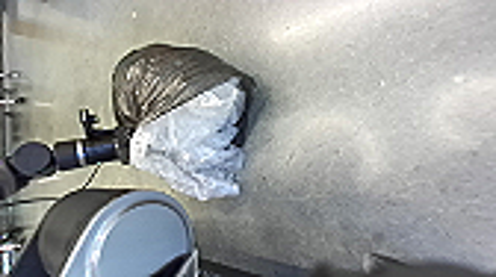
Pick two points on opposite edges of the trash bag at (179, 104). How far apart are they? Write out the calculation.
Physical size: about 24.2 cm
Edges: (169, 183), (187, 49)
Size in pixels = sqrt((187 - 169)^2 + (183 - 49)^2) = 135 px
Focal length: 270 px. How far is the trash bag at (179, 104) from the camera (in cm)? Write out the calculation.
Distance from the camera = focal length * physical size / size in pixels = 270 * 24.2 / 135 = 48.4 cm
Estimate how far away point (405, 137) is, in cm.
37.9
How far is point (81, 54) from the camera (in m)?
1.281
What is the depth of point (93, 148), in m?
0.544
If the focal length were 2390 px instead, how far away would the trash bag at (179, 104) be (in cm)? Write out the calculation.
Distance from the camera = focal length * physical size / size in pixels = 2390 * 24.2 / 135 = 428.4 cm
